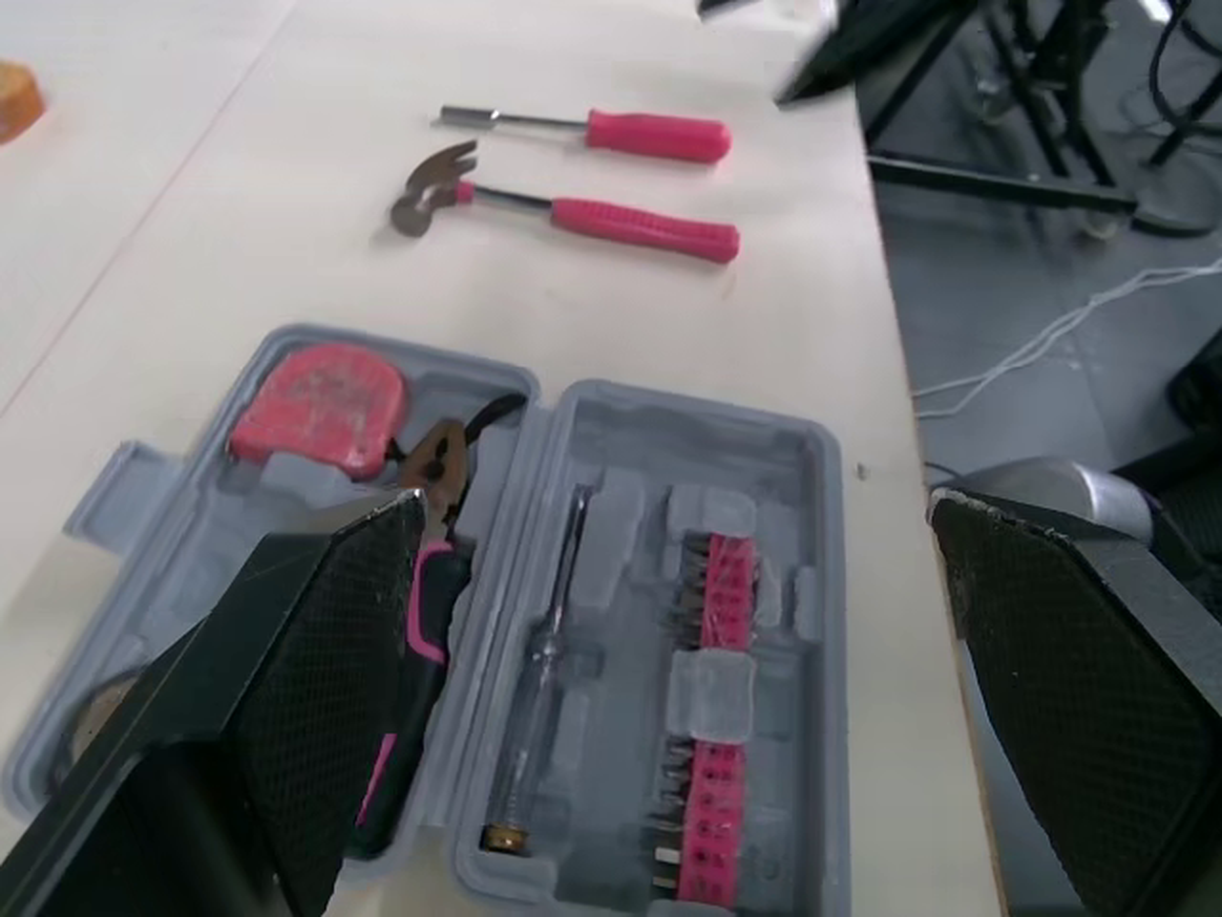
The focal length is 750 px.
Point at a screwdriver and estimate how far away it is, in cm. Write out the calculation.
Location: (646, 134)
Opposite edges: (442, 112), (730, 144)
Size in pixels = √((730 - 442)² + (144 - 112)²) = 290 px
Real size ≈ 17.4 cm
Depth = focal length · real size / size in pixels = 750 · 17.4 / 290 = 45.0 cm
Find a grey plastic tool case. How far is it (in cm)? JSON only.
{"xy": [673, 467], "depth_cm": 30.7}
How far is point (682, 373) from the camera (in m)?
0.35
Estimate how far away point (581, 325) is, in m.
0.36
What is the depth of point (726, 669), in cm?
25.2
